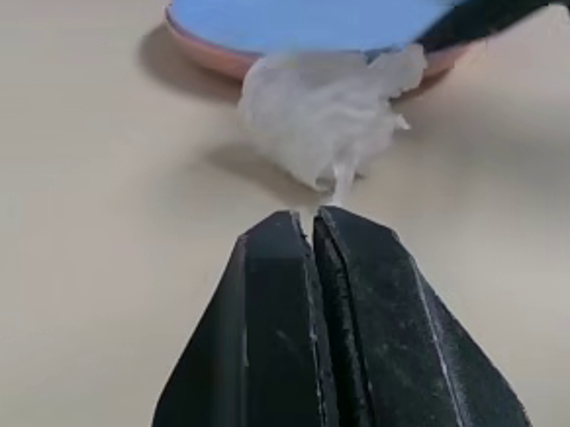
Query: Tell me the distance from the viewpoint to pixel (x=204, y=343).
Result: 7.3 centimetres
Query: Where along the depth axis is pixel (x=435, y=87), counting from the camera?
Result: 42.4 centimetres
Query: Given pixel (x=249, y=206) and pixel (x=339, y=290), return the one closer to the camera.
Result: pixel (x=339, y=290)
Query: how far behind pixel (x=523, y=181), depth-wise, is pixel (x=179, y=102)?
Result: 5.9 centimetres
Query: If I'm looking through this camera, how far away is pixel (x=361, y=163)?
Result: 32.7 centimetres
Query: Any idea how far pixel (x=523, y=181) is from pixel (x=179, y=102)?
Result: 17.6 centimetres
